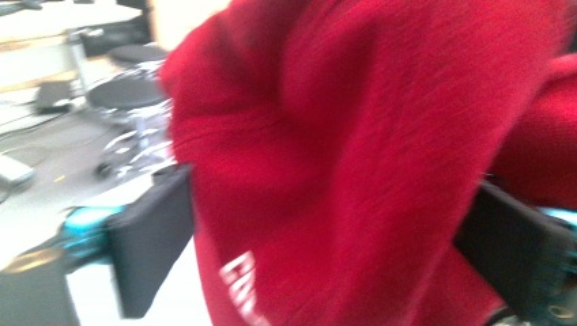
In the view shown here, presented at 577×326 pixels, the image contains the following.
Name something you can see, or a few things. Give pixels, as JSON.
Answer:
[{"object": "red fabric", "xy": [353, 136]}]

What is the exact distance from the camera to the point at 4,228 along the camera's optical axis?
1.10 meters

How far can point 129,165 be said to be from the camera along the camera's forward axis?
4.534ft

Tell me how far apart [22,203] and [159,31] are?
188.9 cm

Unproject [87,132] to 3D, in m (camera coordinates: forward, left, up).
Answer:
(1.664, 1.140, 0.174)

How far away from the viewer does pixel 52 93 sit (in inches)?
74.19

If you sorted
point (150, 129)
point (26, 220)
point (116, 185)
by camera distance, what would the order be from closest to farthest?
point (26, 220) → point (116, 185) → point (150, 129)

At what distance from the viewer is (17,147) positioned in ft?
4.91

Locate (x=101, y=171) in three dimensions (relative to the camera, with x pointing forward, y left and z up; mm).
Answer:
(1361, 868, -41)

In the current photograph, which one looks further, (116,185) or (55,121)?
(55,121)

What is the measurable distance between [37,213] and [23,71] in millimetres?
827

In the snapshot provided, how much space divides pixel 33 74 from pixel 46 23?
59.4 cm

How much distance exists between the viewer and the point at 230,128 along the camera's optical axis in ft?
0.33

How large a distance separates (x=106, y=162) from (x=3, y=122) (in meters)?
0.84

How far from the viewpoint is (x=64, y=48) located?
5.181 ft

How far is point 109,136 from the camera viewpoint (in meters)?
1.65

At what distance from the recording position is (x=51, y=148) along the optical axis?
151.8 centimetres

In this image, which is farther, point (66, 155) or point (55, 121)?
point (55, 121)
